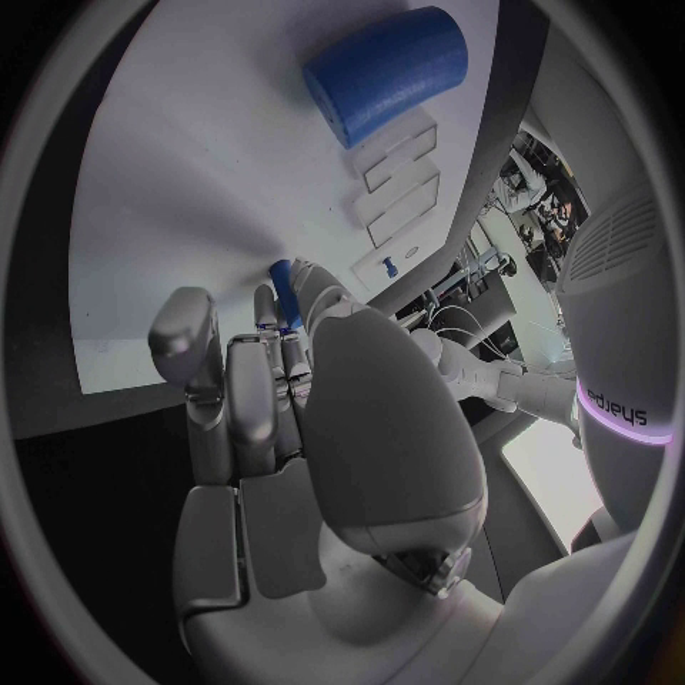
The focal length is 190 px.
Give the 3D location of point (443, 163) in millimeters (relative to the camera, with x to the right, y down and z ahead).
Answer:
(93, -126, 126)

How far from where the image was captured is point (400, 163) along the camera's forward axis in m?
0.10

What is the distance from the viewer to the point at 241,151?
6.1 cm

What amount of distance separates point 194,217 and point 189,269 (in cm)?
2.7

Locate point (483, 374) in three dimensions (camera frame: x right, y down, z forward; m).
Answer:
(0.359, 0.065, 0.392)

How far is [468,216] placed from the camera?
0.26 meters

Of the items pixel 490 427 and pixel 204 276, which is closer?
pixel 204 276

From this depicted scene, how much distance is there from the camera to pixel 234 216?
0.08 meters

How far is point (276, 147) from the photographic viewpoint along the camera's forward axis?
0.226 ft

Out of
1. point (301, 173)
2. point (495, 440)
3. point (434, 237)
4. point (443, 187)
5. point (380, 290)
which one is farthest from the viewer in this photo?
point (495, 440)

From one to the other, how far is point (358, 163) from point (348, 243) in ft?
0.25

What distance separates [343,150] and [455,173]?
5.59 inches

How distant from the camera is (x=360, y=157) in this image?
0.09 metres

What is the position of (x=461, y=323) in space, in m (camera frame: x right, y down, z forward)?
(1.002, -0.120, 1.358)

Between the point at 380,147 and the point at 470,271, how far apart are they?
155.2 centimetres

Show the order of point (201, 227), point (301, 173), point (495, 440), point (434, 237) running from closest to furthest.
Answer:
point (201, 227), point (301, 173), point (434, 237), point (495, 440)

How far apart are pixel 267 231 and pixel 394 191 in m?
0.09

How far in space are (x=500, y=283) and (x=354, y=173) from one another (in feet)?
5.54

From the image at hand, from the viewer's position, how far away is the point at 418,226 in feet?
0.64

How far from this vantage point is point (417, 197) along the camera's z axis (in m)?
0.12

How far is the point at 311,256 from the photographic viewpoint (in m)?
0.14

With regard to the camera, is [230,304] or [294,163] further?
[230,304]

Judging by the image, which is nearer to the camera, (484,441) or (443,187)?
(443,187)
